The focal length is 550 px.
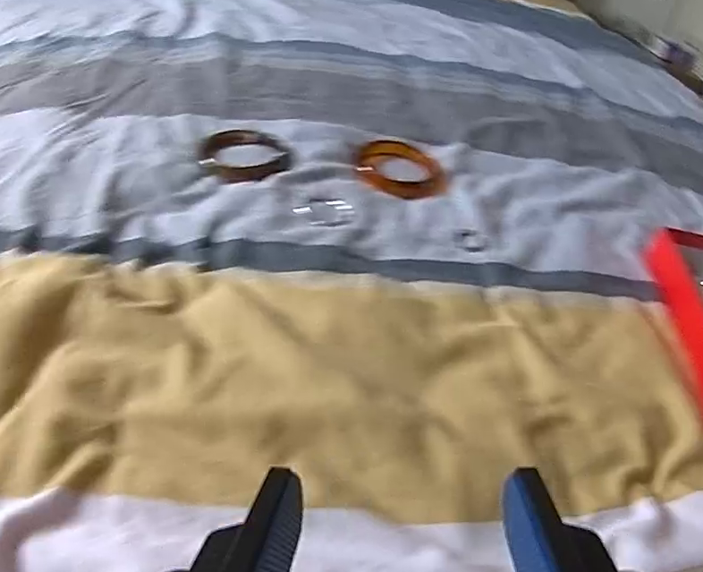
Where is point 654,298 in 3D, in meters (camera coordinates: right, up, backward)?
(0.247, -0.006, -0.403)

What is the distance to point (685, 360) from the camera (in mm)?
359

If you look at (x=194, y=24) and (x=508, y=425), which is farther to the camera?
(x=194, y=24)

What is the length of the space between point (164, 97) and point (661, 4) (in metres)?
2.16

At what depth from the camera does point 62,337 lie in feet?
0.92

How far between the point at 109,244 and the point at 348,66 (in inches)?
16.37

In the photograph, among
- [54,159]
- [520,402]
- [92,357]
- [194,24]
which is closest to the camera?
[92,357]

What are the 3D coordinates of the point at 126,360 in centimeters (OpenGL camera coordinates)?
(-12.2, -3.8, -27.7)

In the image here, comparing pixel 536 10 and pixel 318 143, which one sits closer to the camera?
pixel 318 143

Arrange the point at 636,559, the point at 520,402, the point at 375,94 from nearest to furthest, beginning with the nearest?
the point at 636,559 → the point at 520,402 → the point at 375,94

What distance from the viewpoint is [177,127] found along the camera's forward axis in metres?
0.47

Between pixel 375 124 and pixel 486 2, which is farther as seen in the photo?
pixel 486 2

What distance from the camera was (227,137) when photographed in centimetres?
46.2

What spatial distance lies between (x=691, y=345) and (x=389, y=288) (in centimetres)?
23.8

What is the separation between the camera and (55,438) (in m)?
0.23

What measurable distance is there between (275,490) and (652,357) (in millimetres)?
334

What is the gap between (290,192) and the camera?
1.373 feet

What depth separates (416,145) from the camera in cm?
51.7

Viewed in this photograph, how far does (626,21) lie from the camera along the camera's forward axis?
1.86 metres

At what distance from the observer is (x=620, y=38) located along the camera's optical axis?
3.868ft

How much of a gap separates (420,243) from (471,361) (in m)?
0.11

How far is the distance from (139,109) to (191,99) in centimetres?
5.3

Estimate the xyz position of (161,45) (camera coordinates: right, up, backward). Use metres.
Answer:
(-0.249, 0.312, -0.633)
